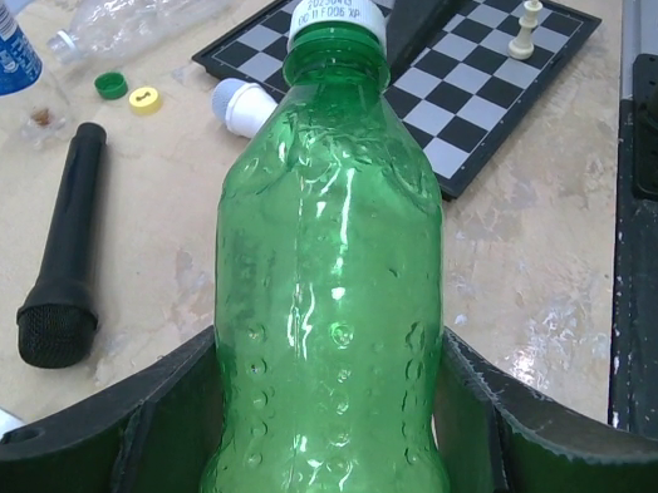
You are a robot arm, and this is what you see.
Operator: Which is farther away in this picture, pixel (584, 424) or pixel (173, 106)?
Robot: Pixel (173, 106)
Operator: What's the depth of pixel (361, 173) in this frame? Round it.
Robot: 11 centimetres
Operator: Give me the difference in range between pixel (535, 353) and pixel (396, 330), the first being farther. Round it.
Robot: 23 centimetres
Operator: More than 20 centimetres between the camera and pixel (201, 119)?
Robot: Yes
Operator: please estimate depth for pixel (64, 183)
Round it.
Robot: 42 centimetres
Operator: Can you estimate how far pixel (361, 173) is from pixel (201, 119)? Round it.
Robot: 42 centimetres
